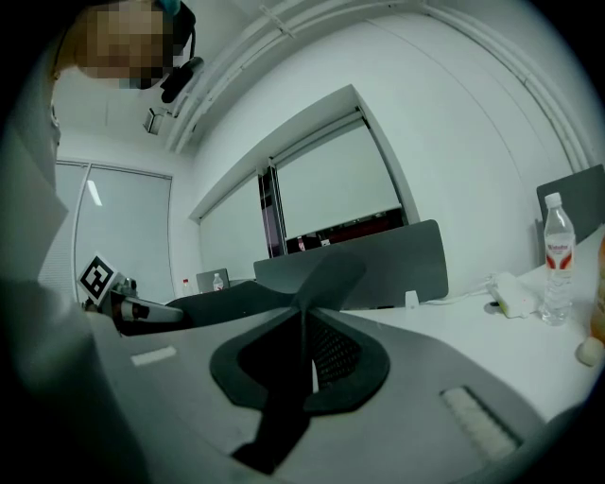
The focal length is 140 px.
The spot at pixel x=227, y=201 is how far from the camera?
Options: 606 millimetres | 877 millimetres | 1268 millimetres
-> 1268 millimetres
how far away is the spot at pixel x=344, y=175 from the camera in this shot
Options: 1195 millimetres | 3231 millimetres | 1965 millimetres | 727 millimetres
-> 727 millimetres
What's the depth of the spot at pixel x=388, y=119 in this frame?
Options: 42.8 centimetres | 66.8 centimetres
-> 42.8 centimetres
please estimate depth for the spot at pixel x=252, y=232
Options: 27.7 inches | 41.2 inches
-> 41.2 inches
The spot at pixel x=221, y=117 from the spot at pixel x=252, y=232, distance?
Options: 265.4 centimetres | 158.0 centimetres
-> 158.0 centimetres
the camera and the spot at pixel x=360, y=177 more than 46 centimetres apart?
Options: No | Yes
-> Yes
